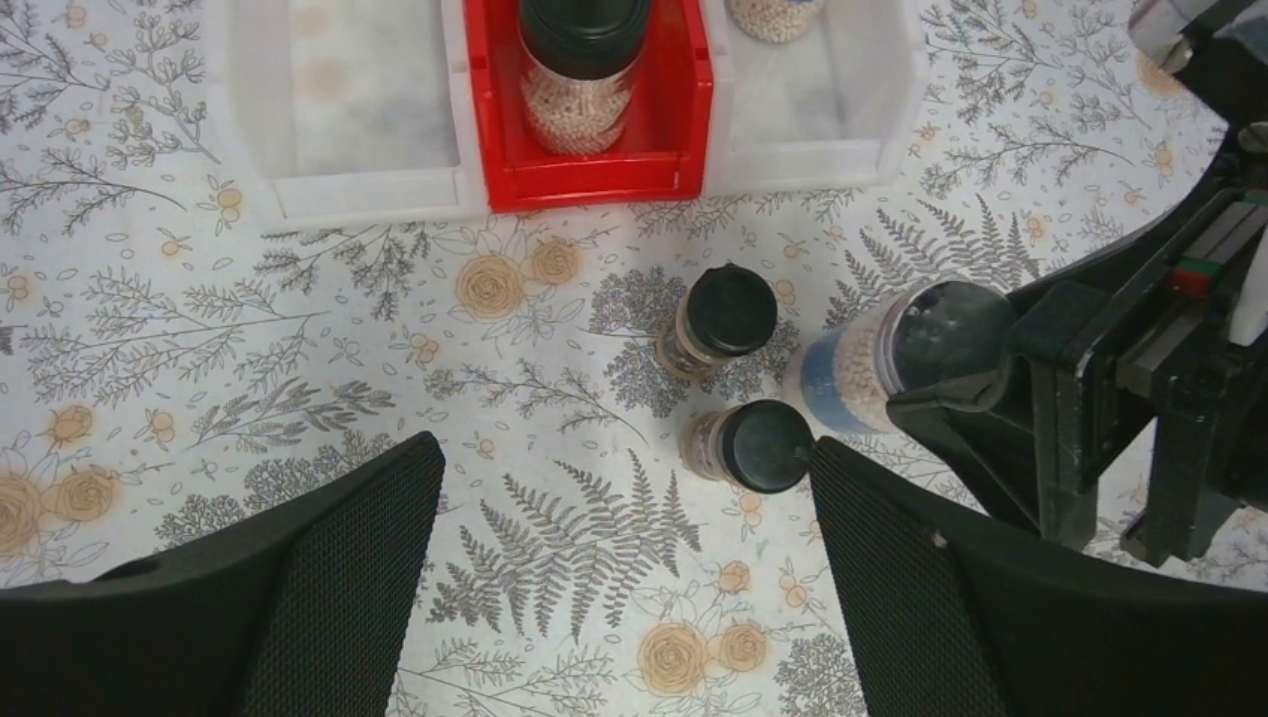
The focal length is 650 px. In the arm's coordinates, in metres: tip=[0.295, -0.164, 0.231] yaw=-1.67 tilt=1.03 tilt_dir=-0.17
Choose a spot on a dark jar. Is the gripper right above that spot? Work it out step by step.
Dark jar: pixel (719, 329)
Where the gripper would land: (584, 456)
Gap right in the picture ≈ 0.053 m
Gap up in the picture ≈ 0.054 m
Picture right, in the arm's axes = (cos(yaw), sin(yaw)) = (cos(-1.67), sin(-1.67)) = (-0.099, -0.995)
Picture up, in the arm's axes = (-sin(yaw), cos(yaw)) = (0.995, -0.099)
Move = gap right × picture right + gap up × picture up = 0.053 × (-0.099, -0.995) + 0.054 × (0.995, -0.099) = (0.048, -0.058) m
Goal = tip + move = (0.295, -0.164) + (0.048, -0.058) = (0.343, -0.222) m
Length of the move = √(0.048² + (-0.058)²) = 0.075 m
Lined up (within 0.02 m)? 0.075 ≥ 0.02, so no
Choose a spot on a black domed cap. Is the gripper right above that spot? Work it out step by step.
Black domed cap: pixel (583, 33)
Where the gripper would land: (584, 456)
Gap right in the picture ≈ -0.008 m
Gap up in the picture ≈ 0.185 m
Picture right, in the arm's axes = (cos(yaw), sin(yaw)) = (cos(-1.67), sin(-1.67)) = (-0.099, -0.995)
Picture up, in the arm's axes = (-sin(yaw), cos(yaw)) = (0.995, -0.099)
Move = gap right × picture right + gap up × picture up = -0.008 × (-0.099, -0.995) + 0.185 × (0.995, -0.099) = (0.185, -0.010) m
Goal = tip + move = (0.295, -0.164) + (0.185, -0.010) = (0.480, -0.174) m
Length of the move = √(0.185² + (-0.010)²) = 0.185 m
Lined up (within 0.02 m)? 0.185 ≥ 0.02, so no
